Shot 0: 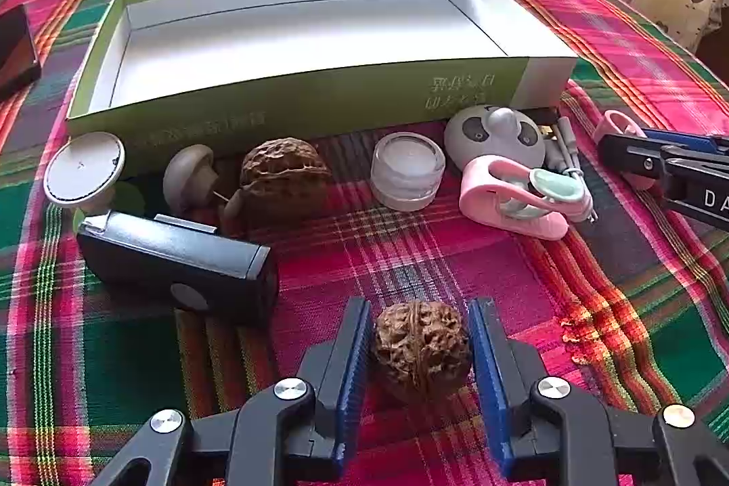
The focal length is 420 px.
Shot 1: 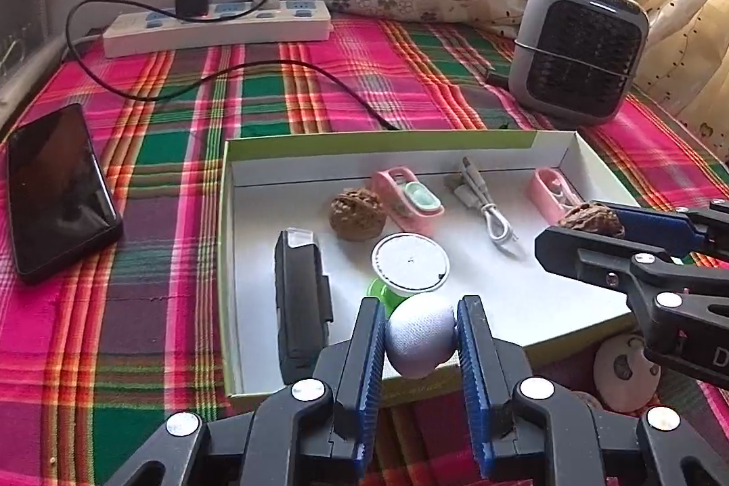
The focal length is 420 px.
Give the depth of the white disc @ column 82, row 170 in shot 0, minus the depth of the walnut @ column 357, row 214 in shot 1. -4.1 inches
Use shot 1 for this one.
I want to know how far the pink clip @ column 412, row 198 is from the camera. 8.8 inches
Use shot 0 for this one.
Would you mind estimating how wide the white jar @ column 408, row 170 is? 1.0 inches
